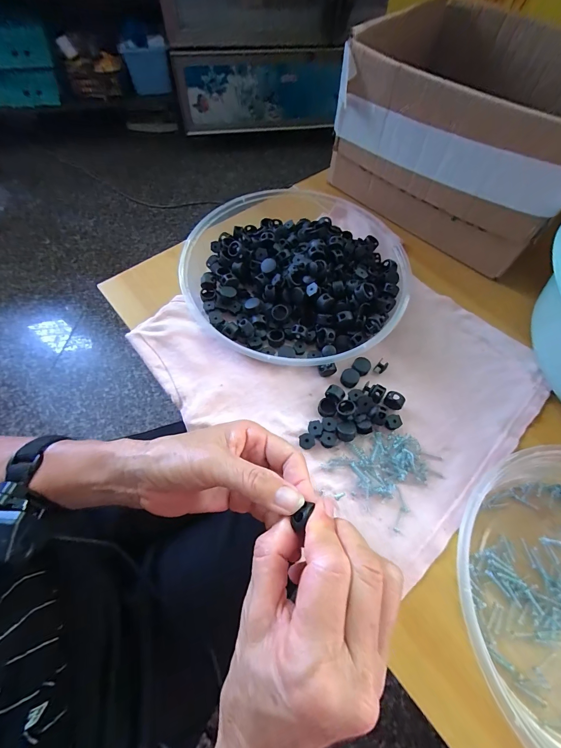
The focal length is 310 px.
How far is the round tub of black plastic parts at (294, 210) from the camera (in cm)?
33.9
